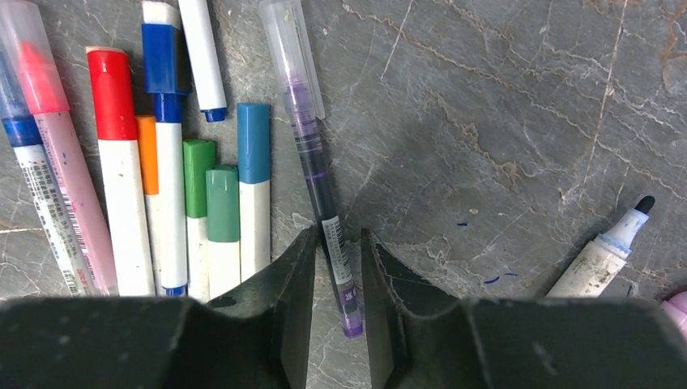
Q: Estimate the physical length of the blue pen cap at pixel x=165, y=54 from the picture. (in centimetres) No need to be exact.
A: 2 cm
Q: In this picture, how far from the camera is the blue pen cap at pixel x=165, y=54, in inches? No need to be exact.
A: 5 in
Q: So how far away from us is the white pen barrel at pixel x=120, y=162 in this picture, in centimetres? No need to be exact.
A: 13 cm
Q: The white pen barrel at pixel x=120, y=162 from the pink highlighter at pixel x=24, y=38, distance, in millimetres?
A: 55 mm
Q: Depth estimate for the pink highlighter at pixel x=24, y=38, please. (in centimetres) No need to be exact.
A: 13 cm
